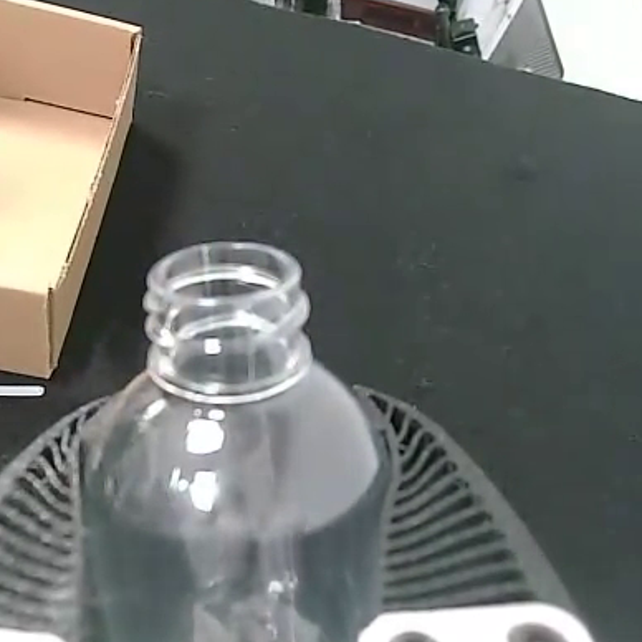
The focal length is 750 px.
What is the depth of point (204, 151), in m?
0.347
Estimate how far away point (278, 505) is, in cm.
11.7
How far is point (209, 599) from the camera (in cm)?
11.6
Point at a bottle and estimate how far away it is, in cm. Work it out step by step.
Position in the image: (235, 467)
Edge pixels: (85, 464), (388, 464)
Size in the image = 388 - 85 = 303 px
True size: about 5.2 cm
Distance from the camera = focal length * true size / size in the image = 750 * 5.2 / 303 = 12.9 cm
